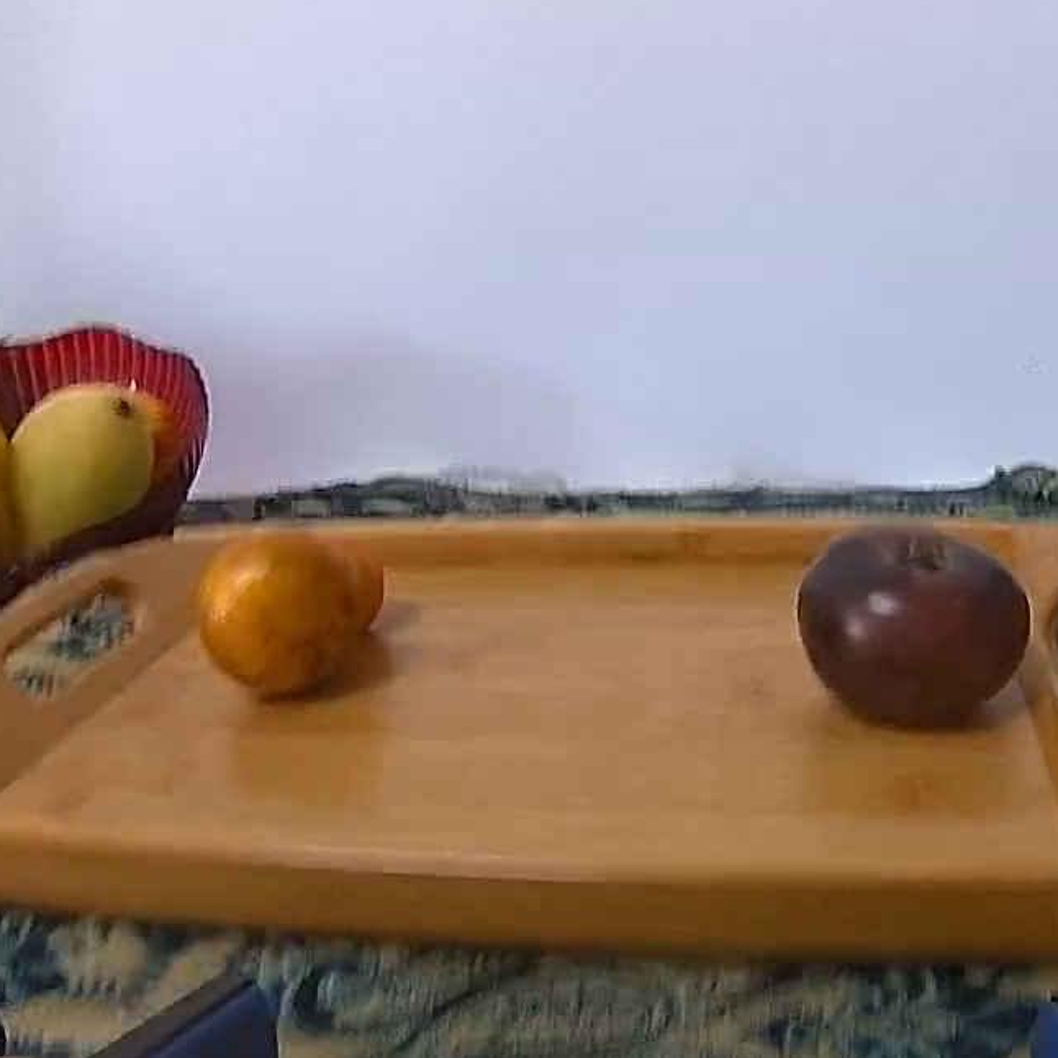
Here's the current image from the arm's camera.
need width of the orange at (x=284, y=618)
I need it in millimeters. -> 51
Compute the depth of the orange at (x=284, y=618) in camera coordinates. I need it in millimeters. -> 349
